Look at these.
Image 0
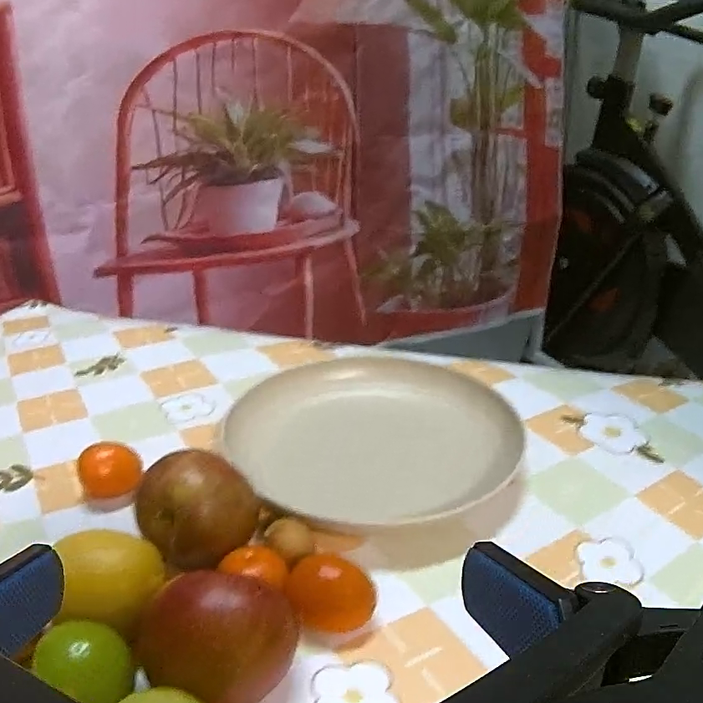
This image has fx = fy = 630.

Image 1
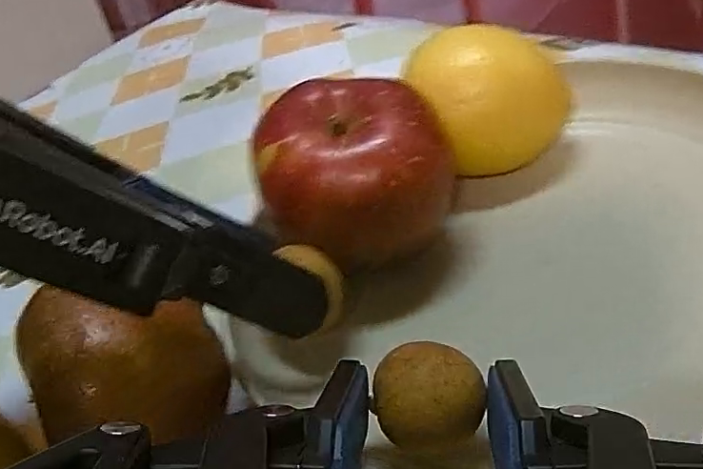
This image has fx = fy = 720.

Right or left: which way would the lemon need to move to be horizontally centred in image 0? Right
